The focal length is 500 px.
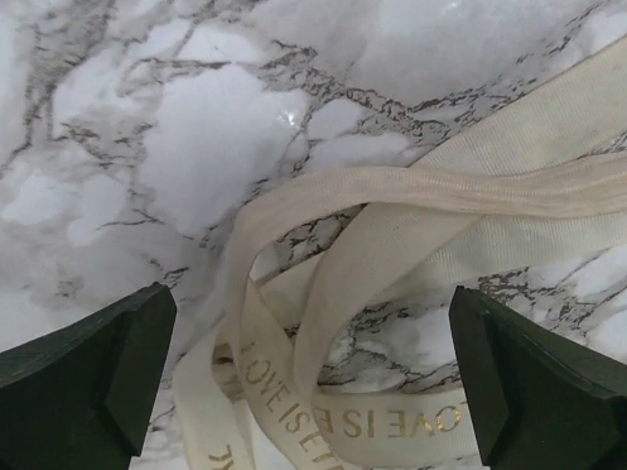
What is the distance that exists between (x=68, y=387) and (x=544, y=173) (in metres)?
0.139

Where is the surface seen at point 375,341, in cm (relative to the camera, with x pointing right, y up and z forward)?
(2.1, -3.7, 17.1)

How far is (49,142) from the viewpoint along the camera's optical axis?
0.156 meters

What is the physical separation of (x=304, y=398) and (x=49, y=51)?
0.134m

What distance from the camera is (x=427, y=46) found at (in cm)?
14.2

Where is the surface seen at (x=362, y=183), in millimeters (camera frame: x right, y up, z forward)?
(15, 15, 146)

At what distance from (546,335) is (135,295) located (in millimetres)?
102

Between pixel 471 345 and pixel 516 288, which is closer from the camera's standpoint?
pixel 471 345

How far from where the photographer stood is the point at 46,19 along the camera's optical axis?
0.146 meters

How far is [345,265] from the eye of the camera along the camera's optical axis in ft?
0.498

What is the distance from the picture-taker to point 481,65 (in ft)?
0.469

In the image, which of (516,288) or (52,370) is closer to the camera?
(52,370)

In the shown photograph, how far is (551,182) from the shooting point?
15.1cm

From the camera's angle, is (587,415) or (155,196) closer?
(587,415)

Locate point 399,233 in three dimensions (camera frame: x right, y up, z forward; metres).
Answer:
(0.026, 0.001, 0.149)

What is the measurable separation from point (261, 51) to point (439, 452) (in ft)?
0.489

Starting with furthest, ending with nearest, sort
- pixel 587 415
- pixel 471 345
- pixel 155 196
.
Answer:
1. pixel 155 196
2. pixel 471 345
3. pixel 587 415

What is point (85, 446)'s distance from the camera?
10.1cm

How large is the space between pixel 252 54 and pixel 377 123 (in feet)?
0.138

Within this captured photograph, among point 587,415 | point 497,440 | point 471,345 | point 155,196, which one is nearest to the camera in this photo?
point 587,415

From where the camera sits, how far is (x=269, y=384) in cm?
16.8

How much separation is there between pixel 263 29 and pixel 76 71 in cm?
5.8

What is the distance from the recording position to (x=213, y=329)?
172 millimetres
